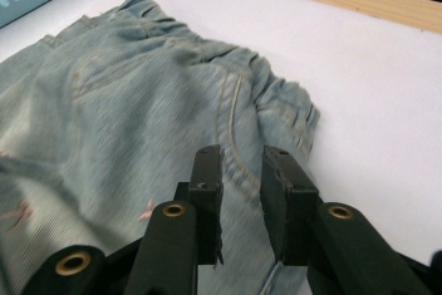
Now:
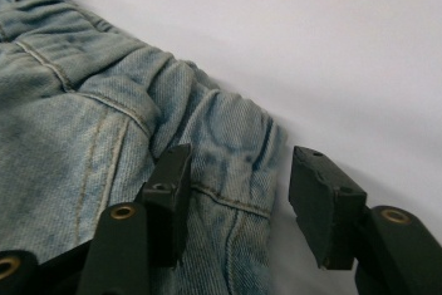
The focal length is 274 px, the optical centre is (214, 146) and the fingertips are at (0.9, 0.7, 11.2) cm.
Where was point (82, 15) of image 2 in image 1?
[189, 29]
